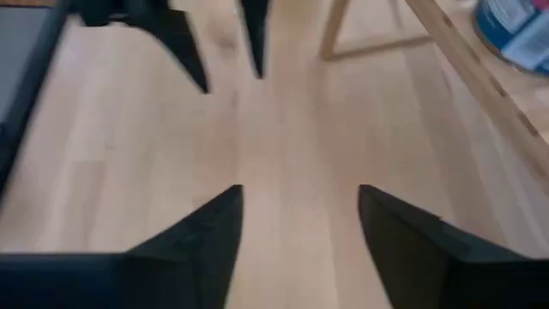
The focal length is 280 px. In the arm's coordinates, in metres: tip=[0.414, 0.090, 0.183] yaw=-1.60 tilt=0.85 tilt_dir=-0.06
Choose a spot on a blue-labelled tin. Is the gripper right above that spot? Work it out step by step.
Blue-labelled tin: pixel (511, 21)
Spot straight below the gripper: (278, 262)
Offset right in the image ≈ 0.133 m
Offset up in the image ≈ 0.115 m
Image right, in the arm's axes = (cos(yaw), sin(yaw)) = (cos(-1.60), sin(-1.60)) = (-0.029, -1.000)
Image up, in the arm's axes = (-sin(yaw), cos(yaw)) = (1.000, -0.029)
Move = offset right × image right + offset up × image up = 0.133 × (-0.029, -1.000) + 0.115 × (1.000, -0.029) = (0.111, -0.136) m
Target = tip + move = (0.414, 0.090) + (0.111, -0.136) = (0.525, -0.046) m
Length of the move = √(0.111² + (-0.136)²) = 0.176 m
Lined up (within 0.02 m)? 0.176 ≥ 0.02, so no
